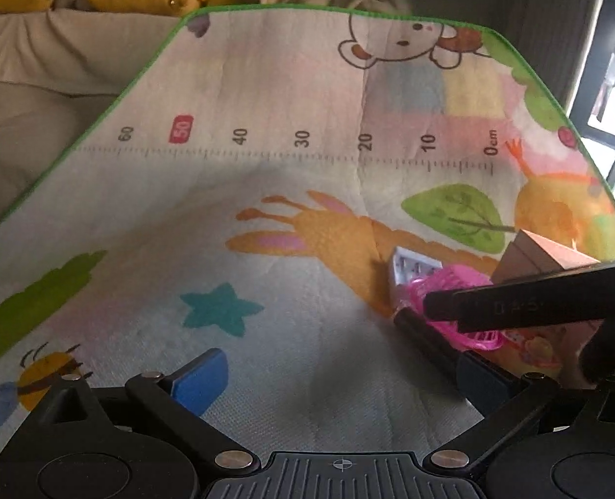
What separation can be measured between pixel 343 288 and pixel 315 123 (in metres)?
0.391

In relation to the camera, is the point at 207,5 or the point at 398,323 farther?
the point at 207,5

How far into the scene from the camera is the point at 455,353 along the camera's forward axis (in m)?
0.193

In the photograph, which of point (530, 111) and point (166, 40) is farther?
point (166, 40)

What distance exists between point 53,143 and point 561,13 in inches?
49.44

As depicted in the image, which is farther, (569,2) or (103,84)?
(103,84)

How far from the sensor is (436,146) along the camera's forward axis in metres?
0.529

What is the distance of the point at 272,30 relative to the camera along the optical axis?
21.74 inches

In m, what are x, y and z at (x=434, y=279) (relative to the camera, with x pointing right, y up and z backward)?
(0.084, -0.020, -0.231)

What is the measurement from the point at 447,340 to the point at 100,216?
18.01 inches

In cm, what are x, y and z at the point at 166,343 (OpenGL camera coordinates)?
(-6.8, -4.4, -16.2)

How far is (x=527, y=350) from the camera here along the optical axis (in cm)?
21.7

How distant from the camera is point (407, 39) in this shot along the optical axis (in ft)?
1.787

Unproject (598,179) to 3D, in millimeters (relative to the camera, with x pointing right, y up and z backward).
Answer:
(487, 126, -467)

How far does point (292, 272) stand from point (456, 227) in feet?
1.045

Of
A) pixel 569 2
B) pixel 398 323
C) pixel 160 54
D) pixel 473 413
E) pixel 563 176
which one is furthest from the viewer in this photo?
pixel 569 2

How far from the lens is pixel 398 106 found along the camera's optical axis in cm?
54.7

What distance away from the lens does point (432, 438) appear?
0.159m

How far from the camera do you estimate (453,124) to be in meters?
0.521

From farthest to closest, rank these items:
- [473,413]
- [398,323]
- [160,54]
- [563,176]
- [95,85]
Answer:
[95,85] > [160,54] > [563,176] > [398,323] > [473,413]

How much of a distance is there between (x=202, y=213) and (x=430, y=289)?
0.718ft

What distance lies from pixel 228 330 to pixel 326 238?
0.478 ft

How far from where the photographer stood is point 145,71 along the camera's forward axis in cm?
56.0
